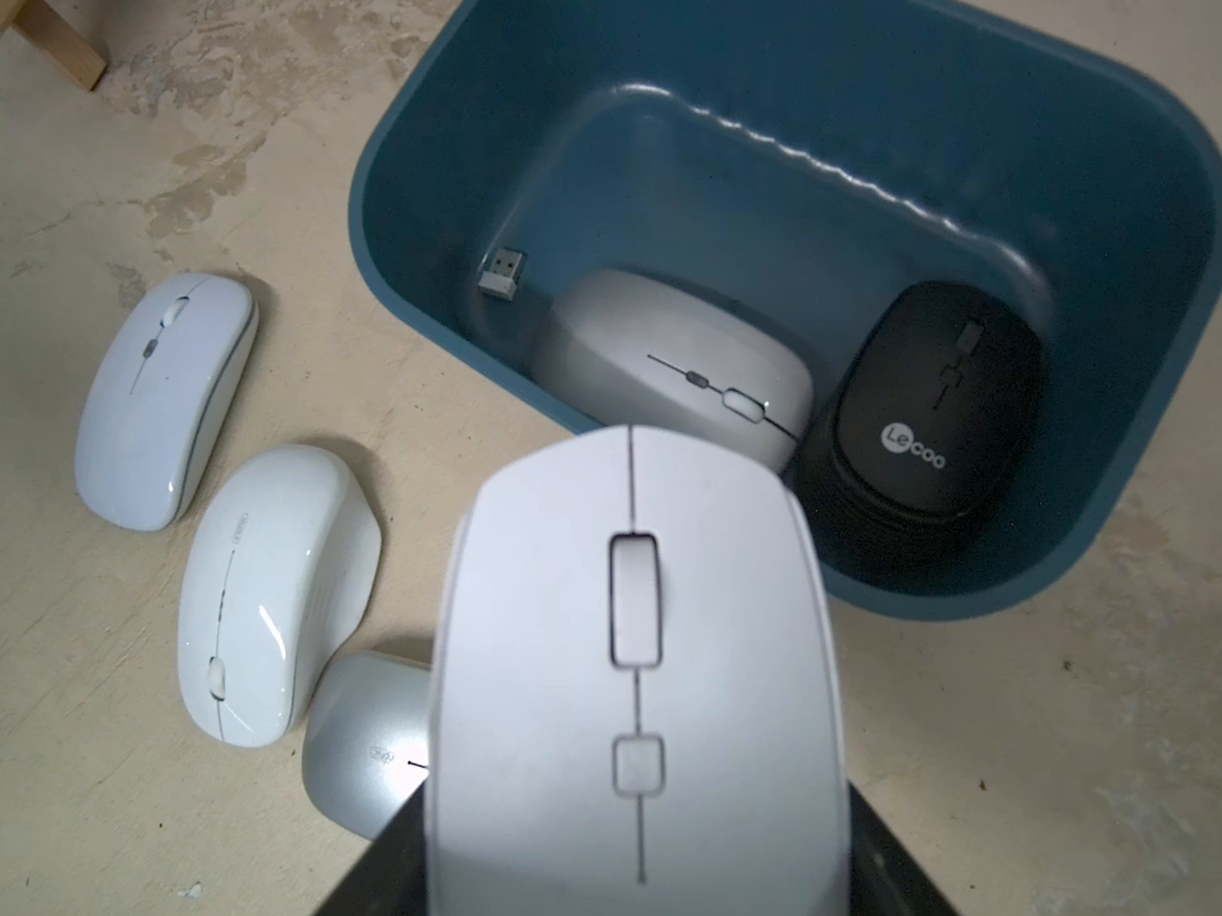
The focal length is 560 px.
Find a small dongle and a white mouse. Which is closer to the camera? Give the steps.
Small dongle: pixel (502, 268), depth: about 24.4 cm
White mouse: pixel (635, 817), depth: about 6.7 cm
Depths: 6.7 < 24.4
Closer: white mouse
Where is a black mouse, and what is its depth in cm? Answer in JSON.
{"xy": [919, 439], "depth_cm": 18.1}
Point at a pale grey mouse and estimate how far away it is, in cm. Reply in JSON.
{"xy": [363, 768], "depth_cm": 19.9}
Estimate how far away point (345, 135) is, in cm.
28.1
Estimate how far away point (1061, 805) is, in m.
0.185
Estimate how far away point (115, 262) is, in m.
0.285
